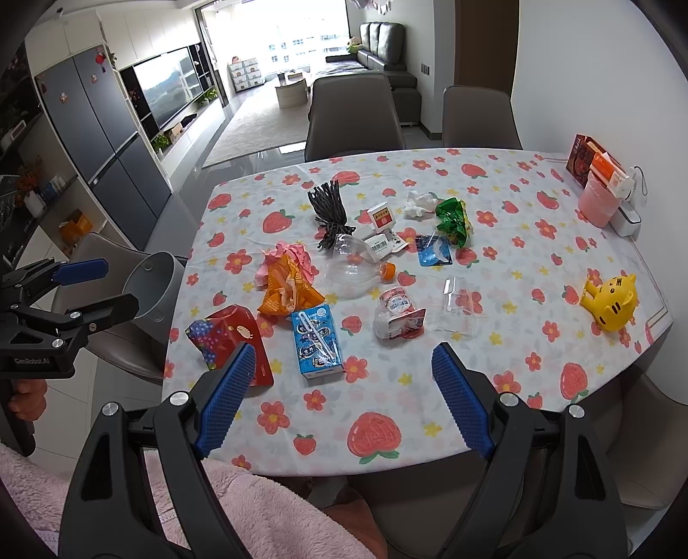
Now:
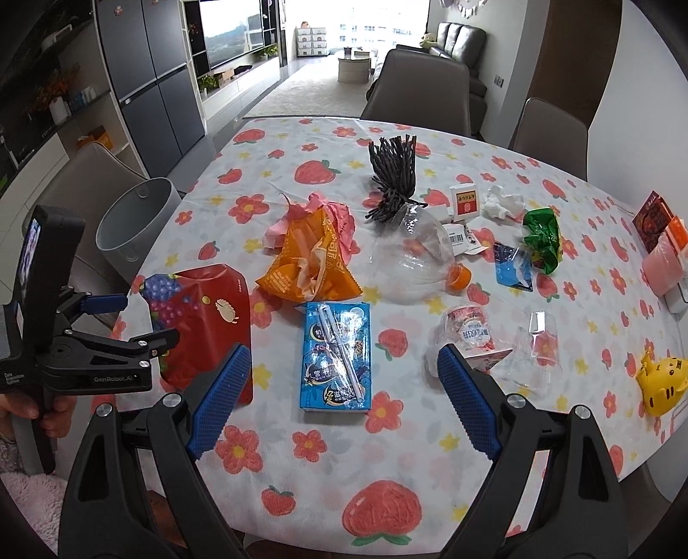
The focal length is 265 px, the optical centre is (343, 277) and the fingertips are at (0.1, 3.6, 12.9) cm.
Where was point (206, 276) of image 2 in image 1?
[226, 314]
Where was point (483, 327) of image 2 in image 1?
[403, 299]
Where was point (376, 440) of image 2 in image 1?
[355, 387]
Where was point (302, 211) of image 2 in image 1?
[274, 258]
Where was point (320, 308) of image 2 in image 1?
[299, 314]
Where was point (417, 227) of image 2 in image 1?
[350, 246]
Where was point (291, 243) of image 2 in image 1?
[272, 279]
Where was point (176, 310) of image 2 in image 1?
[214, 339]
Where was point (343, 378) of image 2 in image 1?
[321, 350]
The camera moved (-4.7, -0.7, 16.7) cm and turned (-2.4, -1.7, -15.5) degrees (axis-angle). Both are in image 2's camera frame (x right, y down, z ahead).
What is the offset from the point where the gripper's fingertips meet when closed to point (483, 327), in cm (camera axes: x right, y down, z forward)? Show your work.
Same point in image 1: (403, 299)
Lens distortion: too large to triangulate
Estimated depth ≈ 24.2 cm
Right of the camera ≈ 14.4 cm
Down from the camera ≈ 5.2 cm
Offset = (right, down, depth) - fingertips = (14.4, 5.2, 24.2) - (0.1, 3.6, 12.9) = (14.3, 1.6, 11.3) cm
Is that point where the fingertips would close? no
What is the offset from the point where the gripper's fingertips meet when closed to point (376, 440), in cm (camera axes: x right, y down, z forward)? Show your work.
Same point in image 1: (355, 387)
Lens distortion: too large to triangulate
Estimated depth ≈ 22.5 cm
Right of the camera ≈ 3.2 cm
Down from the camera ≈ 16.2 cm
Offset = (right, down, depth) - fingertips = (3.2, 16.2, 22.5) - (0.1, 3.6, 12.9) = (3.1, 12.6, 9.6) cm
Is that point where the fingertips would close? no
